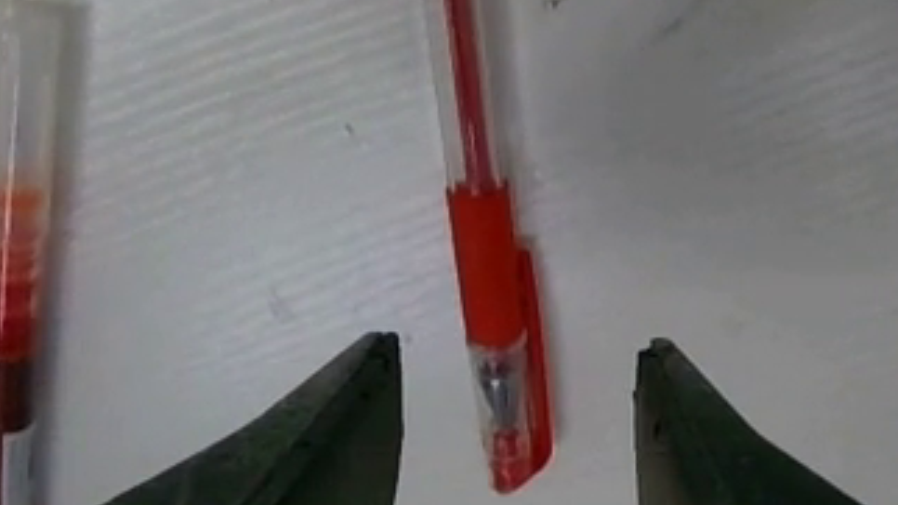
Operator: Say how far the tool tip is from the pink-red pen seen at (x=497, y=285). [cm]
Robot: 3.9
